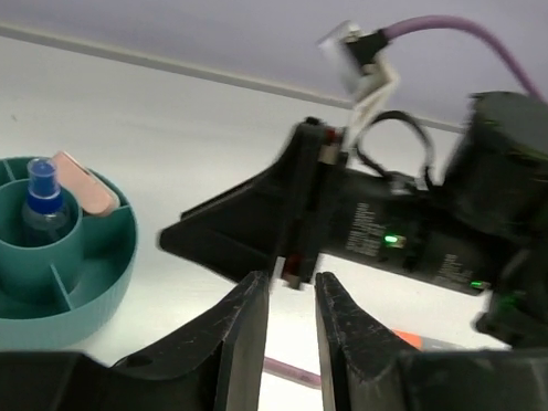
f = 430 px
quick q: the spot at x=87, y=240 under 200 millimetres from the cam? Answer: No.
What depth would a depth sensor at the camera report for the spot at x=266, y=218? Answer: 248 millimetres.
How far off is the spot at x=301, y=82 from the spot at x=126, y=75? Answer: 278 millimetres.
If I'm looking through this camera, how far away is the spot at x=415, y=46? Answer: 708 millimetres.
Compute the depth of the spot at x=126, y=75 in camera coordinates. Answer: 603 millimetres.
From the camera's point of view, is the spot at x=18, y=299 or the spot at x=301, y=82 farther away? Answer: The spot at x=301, y=82.
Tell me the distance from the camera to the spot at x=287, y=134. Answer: 646 millimetres.
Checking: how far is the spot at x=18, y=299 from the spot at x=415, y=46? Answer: 655 millimetres.
